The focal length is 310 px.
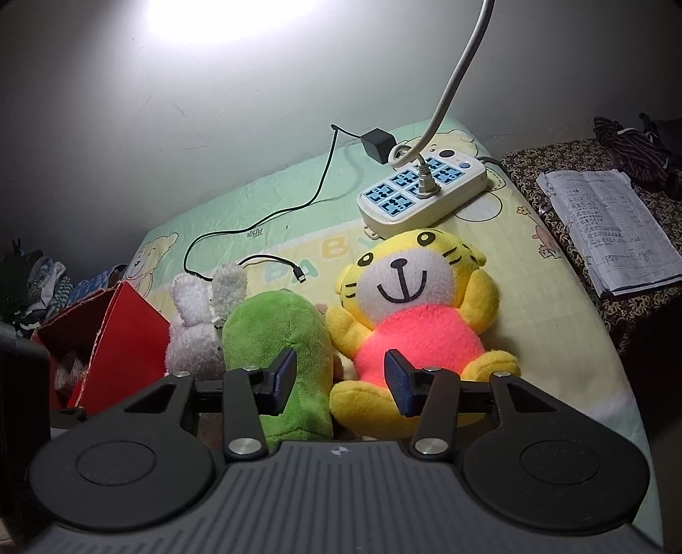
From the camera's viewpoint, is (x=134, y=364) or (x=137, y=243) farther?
(x=137, y=243)

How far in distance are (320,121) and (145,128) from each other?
379mm

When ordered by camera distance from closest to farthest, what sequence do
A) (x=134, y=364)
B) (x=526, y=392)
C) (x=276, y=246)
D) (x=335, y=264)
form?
(x=526, y=392)
(x=134, y=364)
(x=335, y=264)
(x=276, y=246)

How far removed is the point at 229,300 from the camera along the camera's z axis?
9.73 inches

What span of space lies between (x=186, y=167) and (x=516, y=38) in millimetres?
753

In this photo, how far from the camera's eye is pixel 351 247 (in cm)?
39.8

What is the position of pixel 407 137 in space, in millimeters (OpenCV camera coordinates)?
(122, -257, 541)

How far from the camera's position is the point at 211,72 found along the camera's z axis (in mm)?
474

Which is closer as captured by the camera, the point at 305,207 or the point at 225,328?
the point at 225,328

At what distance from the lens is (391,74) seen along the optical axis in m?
0.505

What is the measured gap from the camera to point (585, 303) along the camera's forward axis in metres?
0.234

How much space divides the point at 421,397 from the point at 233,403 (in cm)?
5.6

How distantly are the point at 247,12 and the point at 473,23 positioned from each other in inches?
16.33

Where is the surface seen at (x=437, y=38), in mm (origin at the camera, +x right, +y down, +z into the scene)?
(177, -440, 448)

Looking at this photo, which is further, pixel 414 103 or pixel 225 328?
pixel 414 103

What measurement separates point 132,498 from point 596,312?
334mm

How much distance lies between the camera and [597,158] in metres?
0.510

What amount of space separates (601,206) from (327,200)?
0.491m

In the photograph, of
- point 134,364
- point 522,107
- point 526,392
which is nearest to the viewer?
point 526,392

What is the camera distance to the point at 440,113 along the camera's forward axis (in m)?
0.159

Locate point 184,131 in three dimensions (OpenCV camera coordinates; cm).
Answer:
(-32.5, -29.9, 55.5)

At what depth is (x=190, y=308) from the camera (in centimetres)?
24.0

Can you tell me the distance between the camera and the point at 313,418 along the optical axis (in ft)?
0.552
